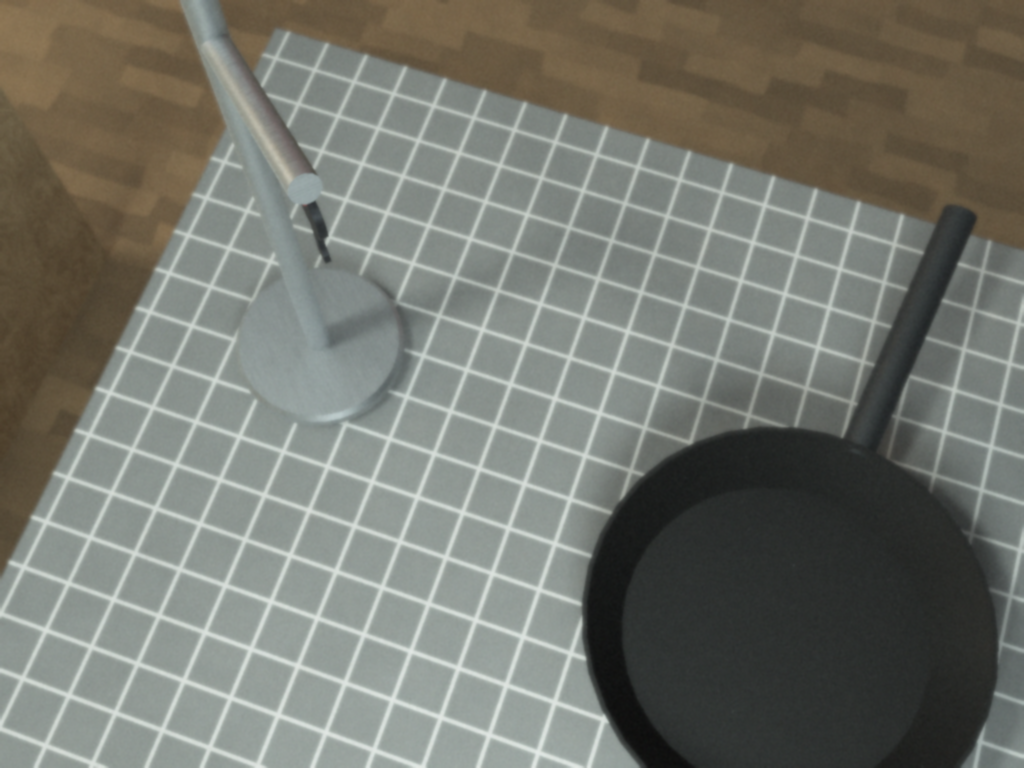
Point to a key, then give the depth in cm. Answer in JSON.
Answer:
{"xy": [318, 228], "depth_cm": 48.4}

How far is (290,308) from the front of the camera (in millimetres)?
838

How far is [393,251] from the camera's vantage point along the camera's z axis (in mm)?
869

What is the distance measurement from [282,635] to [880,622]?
0.364 metres

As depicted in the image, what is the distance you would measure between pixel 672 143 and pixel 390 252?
814mm

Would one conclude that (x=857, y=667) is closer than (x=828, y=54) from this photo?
Yes

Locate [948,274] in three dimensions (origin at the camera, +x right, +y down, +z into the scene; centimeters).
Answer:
(27.2, -6.8, 79.2)

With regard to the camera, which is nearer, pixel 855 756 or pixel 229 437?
pixel 855 756

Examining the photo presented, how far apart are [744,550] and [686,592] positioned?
0.046 metres

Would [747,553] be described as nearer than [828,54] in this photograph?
Yes

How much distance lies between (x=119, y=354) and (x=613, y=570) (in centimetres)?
35.5

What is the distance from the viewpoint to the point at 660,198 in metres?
0.885

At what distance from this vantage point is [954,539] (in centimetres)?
75.5

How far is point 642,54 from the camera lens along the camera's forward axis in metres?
1.650

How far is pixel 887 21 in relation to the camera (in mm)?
1670

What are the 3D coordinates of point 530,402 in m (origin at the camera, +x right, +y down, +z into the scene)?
(0.012, 0.012, 0.830)

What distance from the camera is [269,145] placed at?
1.536 ft

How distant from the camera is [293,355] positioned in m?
0.826
